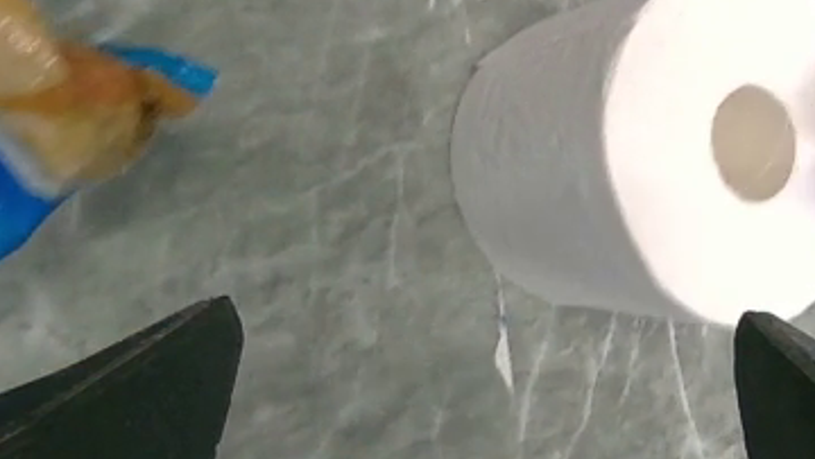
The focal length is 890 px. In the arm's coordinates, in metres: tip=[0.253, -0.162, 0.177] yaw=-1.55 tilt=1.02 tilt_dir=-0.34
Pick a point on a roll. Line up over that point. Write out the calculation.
Roll: pixel (664, 148)
Going straight down, the gripper lands at: (247, 289)
Gap right in the picture ≈ 0.089 m
Gap up in the picture ≈ 0.043 m
Picture right, in the arm's axes = (cos(yaw), sin(yaw)) = (cos(-1.55), sin(-1.55)) = (0.021, -1.000)
Picture up, in the arm's axes = (-sin(yaw), cos(yaw)) = (1.000, 0.021)
Move = gap right * picture right + gap up * picture up = 0.089 * (0.021, -1.000) + 0.043 * (1.000, 0.021) = (0.045, -0.088) m
Target = tip + move = (0.253, -0.162) + (0.045, -0.088) = (0.298, -0.250) m
Distance to move = sqrt(0.045^2 + (-0.088)^2) = 0.099 m
Lined up before the move (within 0.02 m)? 0.099 >= 0.02, so no
